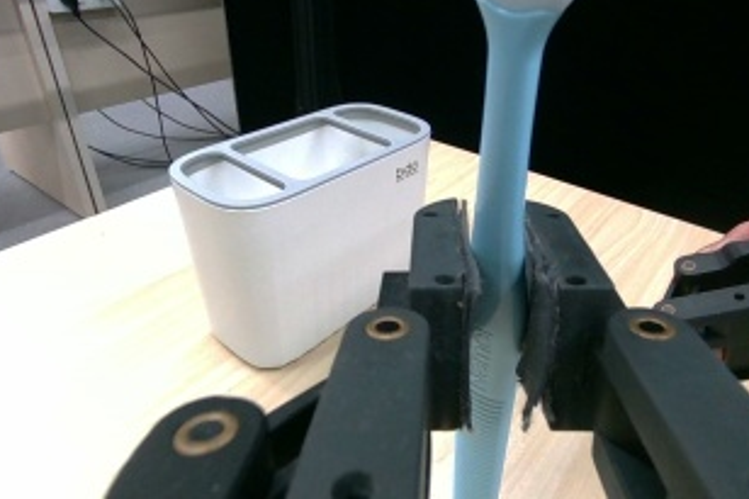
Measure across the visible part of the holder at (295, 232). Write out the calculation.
Physical span ≈ 13.6 cm
Edges: (194, 268), (421, 203)
Span in pixels = sqrt((421 - 194)^2 + (268 - 203)^2) = 236 px
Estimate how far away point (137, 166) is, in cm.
179.2
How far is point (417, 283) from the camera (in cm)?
7.8
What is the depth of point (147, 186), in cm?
170.1
